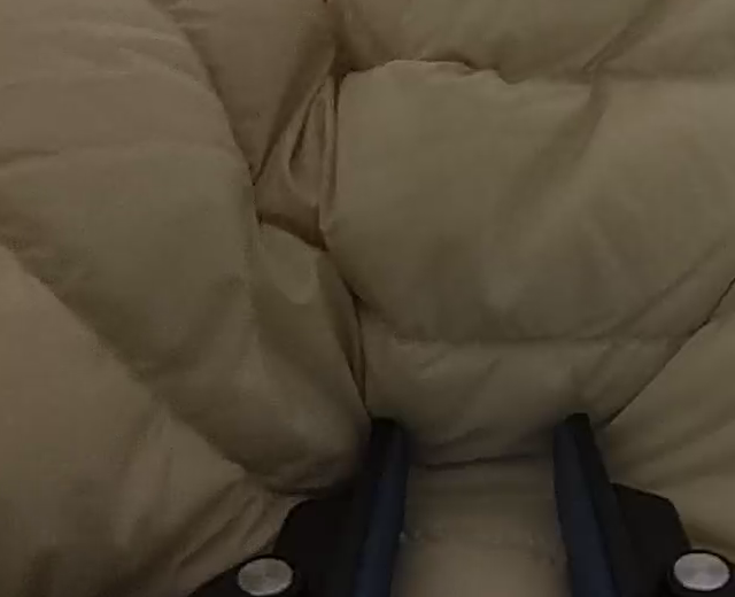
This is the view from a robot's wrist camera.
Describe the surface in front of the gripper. Puffy, quilted tan fabric
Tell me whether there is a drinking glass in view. No, there is no drinking glass in view.
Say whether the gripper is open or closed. Open
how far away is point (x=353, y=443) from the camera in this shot 10.5 centimeters
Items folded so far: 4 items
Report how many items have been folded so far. 4 items
